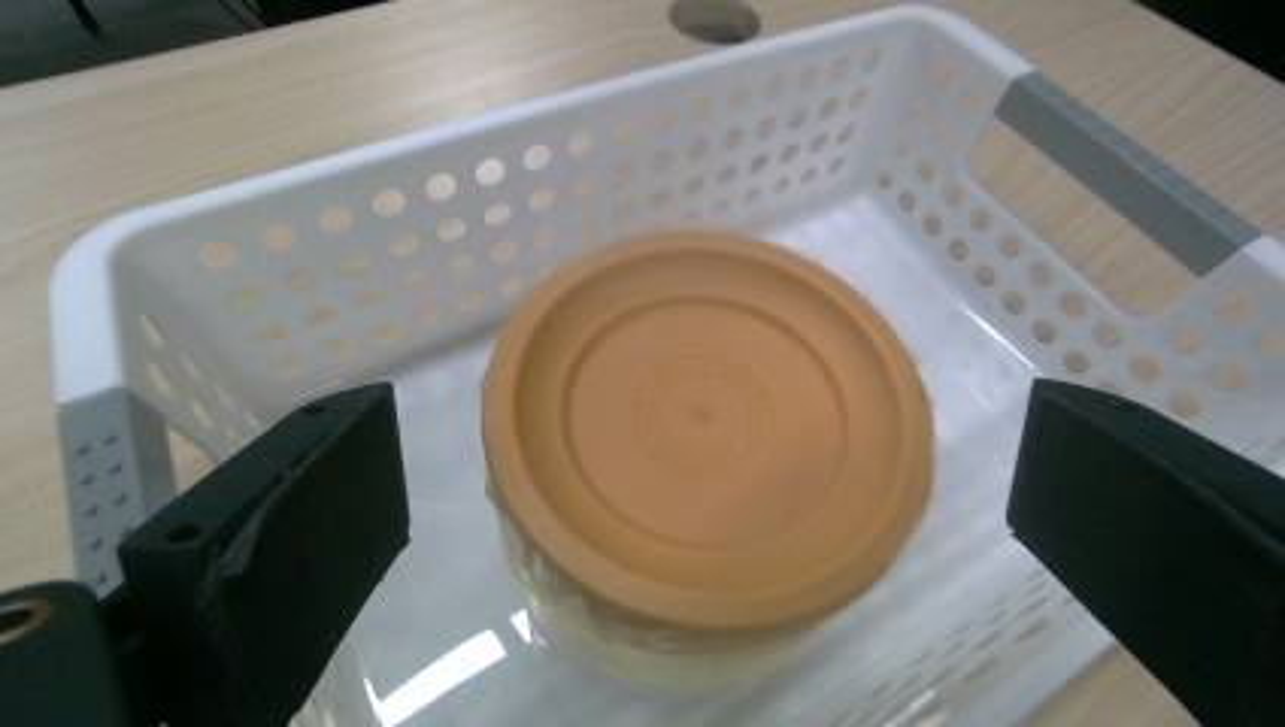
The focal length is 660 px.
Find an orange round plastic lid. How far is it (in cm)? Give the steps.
Position in the image: (707, 419)
Endpoints: (483, 431), (931, 431)
Size in the image = 931 - 483 = 448 px
Physical size ≈ 7.6 cm
Depth = focal length · physical size / size in the image = 660 · 7.6 / 448 = 11.2 cm
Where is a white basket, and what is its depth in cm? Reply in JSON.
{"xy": [337, 274], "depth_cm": 17.7}
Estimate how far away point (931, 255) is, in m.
0.252
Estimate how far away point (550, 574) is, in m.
0.103
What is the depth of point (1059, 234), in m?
0.275
